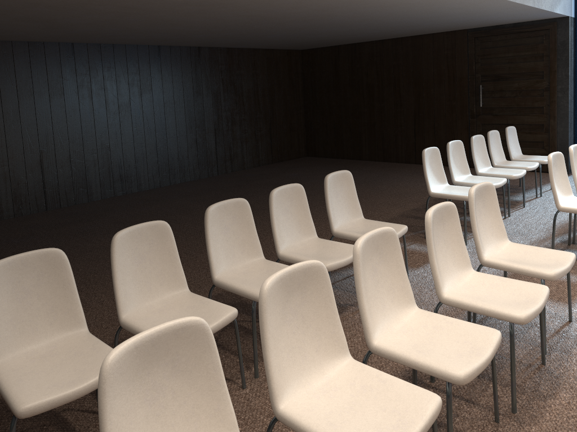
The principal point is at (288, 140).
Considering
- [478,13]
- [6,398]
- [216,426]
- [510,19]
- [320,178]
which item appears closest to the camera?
[216,426]

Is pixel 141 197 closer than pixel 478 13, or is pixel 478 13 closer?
pixel 478 13

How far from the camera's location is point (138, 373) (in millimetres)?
1427

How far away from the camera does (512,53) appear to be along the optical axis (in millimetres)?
8172

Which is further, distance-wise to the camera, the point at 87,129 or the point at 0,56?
the point at 87,129

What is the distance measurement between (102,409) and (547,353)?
2.54m

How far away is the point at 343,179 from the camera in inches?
160

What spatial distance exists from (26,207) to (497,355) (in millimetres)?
6502

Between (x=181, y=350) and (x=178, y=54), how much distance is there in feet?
25.6

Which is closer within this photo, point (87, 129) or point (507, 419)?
point (507, 419)

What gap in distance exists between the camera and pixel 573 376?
2593 millimetres

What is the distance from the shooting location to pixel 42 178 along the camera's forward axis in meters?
7.21

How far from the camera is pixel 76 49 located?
24.6 ft

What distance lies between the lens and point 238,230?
3220 millimetres

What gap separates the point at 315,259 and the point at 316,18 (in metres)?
3.88

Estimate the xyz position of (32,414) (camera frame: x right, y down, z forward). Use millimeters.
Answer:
(-950, 1022, 1835)

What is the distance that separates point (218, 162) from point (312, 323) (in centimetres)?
774

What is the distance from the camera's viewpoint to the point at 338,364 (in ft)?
6.48

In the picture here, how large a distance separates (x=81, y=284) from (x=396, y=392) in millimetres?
3318

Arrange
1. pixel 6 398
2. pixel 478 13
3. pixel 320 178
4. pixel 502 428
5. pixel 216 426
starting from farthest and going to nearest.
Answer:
pixel 320 178
pixel 478 13
pixel 502 428
pixel 6 398
pixel 216 426

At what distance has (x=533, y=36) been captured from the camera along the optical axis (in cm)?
792

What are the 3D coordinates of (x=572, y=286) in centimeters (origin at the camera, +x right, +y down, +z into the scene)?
(213, 110, 370)

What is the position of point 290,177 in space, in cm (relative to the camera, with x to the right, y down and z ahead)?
(4, 68, 890)
